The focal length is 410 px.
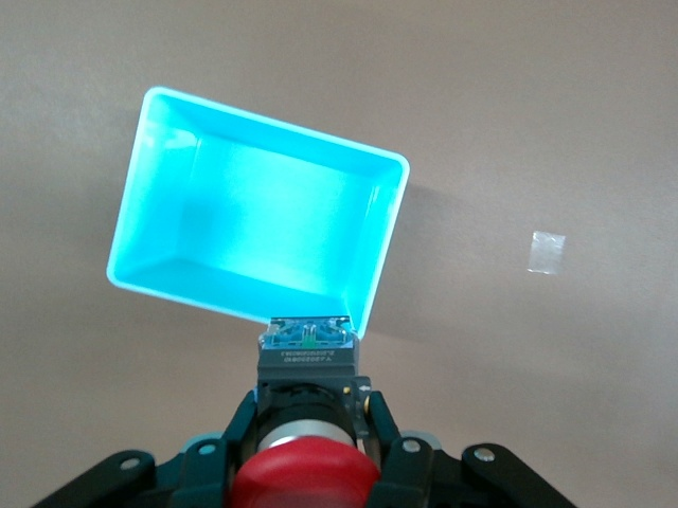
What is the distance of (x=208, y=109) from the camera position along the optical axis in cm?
22.2

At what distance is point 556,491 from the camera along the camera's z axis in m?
0.095

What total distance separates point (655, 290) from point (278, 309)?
284mm

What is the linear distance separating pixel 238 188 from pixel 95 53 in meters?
0.129

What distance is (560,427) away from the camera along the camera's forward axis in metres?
0.323

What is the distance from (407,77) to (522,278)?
0.552 ft

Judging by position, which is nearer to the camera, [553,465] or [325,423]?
[325,423]

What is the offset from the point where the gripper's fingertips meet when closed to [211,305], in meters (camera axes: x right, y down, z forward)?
(-0.071, -0.033, 0.091)

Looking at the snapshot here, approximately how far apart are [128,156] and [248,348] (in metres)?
0.160

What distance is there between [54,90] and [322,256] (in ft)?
0.701

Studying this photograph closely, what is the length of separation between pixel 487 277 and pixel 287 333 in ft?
0.636

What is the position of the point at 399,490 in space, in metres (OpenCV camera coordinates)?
(0.013, 0.051, 0.089)

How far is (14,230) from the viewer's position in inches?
11.26

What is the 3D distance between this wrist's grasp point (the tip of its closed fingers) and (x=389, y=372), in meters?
0.155

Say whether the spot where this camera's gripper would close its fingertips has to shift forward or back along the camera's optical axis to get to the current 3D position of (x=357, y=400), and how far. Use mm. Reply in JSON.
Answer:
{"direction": "back", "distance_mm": 20}

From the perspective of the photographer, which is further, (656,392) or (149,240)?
(656,392)

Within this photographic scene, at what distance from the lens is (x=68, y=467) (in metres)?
0.311

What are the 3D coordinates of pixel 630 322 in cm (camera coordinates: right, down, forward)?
(22.2, 4.9, 31.3)

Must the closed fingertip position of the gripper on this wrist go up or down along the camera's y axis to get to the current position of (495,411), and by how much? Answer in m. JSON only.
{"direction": "down", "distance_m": 0.057}

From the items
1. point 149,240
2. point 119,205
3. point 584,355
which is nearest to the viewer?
point 149,240

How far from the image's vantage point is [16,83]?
0.896ft

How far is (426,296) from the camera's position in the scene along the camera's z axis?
0.304 metres

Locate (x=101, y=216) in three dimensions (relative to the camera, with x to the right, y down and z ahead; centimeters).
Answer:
(-17.0, -3.0, 28.7)

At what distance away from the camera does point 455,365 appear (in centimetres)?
31.2

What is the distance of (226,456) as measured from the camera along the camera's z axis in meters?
0.110

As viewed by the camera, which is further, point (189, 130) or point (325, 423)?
point (189, 130)

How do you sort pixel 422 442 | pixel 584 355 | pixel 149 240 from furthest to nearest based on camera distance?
pixel 584 355, pixel 149 240, pixel 422 442
